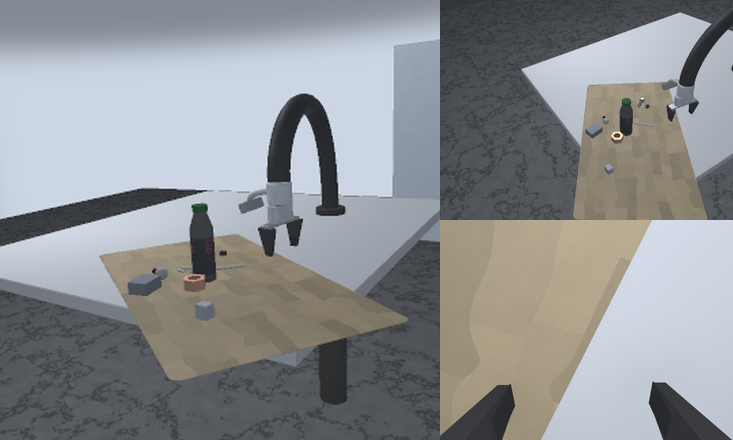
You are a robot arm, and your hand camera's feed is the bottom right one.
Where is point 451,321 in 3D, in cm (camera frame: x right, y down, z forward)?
(-7.2, -0.5, 9.4)

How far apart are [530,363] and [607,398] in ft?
0.19

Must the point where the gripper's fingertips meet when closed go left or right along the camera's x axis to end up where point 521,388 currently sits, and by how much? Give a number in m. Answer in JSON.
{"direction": "left", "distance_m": 0.039}

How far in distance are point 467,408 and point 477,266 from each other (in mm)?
93

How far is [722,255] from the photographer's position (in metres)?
0.09

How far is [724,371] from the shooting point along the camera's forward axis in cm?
11.7

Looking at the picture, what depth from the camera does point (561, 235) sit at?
8.1 cm

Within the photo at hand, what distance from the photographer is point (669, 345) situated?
107mm

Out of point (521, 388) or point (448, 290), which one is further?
point (521, 388)

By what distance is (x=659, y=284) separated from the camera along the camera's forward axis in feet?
0.30

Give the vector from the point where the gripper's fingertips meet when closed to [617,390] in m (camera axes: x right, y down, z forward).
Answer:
(0.023, 0.001, 0.011)

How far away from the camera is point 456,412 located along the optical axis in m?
0.12

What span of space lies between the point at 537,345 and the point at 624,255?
6.7cm

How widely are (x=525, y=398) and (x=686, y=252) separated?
12.6 centimetres

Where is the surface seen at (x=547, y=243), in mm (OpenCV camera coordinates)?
(-18, -40, 82)

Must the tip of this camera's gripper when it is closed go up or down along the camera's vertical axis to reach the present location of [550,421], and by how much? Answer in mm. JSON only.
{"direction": "down", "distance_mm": 27}

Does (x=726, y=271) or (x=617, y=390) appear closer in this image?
(x=726, y=271)

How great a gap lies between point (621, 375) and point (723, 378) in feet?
0.23

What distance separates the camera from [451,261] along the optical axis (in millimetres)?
83

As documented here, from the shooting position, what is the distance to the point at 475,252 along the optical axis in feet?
0.27

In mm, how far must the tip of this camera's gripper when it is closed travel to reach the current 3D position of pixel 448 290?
91

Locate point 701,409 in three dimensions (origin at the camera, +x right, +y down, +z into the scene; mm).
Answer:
(84, 59, 130)

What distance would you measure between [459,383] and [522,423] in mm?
49

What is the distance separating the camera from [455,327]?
3.77 inches
